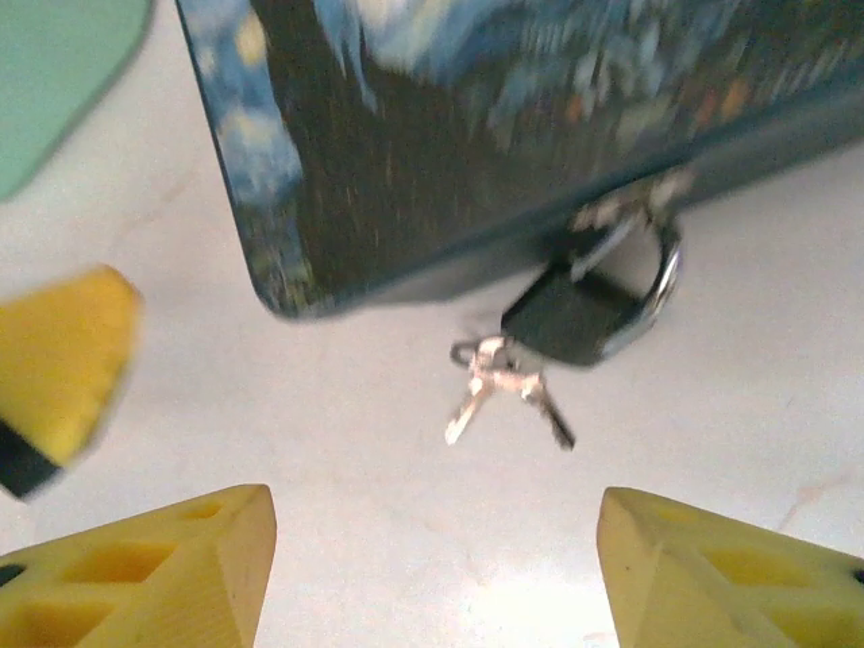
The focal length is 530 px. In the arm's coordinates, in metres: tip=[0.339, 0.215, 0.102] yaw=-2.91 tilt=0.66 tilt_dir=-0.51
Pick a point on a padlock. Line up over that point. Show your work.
Padlock: pixel (581, 319)
Going straight down, the gripper lands at: (572, 421)
Error right in the image ~ 0.008 m
Error up in the image ~ 0.033 m
Image right, in the arm's axes = (cos(yaw), sin(yaw)) = (cos(-2.91), sin(-2.91)) = (-0.973, -0.230)
Image up, in the arm's axes = (-sin(yaw), cos(yaw)) = (0.230, -0.973)
Move = error right * image right + error up * image up = 0.008 * (-0.973, -0.230) + 0.033 * (0.230, -0.973) = (0.000, -0.034) m
Goal = tip + move = (0.339, 0.215) + (0.000, -0.034) = (0.339, 0.181) m
Length of the move = sqrt(0.000**2 + (-0.034)**2) = 0.034 m
Lined up to begin with (within 0.02 m)? 0.034 >= 0.02, so no
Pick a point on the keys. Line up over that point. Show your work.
Keys: pixel (508, 385)
Going straight down, the gripper lands at: (572, 421)
Error right in the image ~ -0.022 m
Error up in the image ~ 0.009 m
Image right, in the arm's axes = (cos(yaw), sin(yaw)) = (cos(-2.91), sin(-2.91)) = (-0.973, -0.230)
Image up, in the arm's axes = (-sin(yaw), cos(yaw)) = (0.230, -0.973)
Move = error right * image right + error up * image up = -0.022 * (-0.973, -0.230) + 0.009 * (0.230, -0.973) = (0.023, -0.004) m
Goal = tip + move = (0.339, 0.215) + (0.023, -0.004) = (0.362, 0.211) m
Length of the move = sqrt(0.023**2 + (-0.004)**2) = 0.023 m
Lined up to begin with (within 0.02 m)? 0.023 >= 0.02, so no
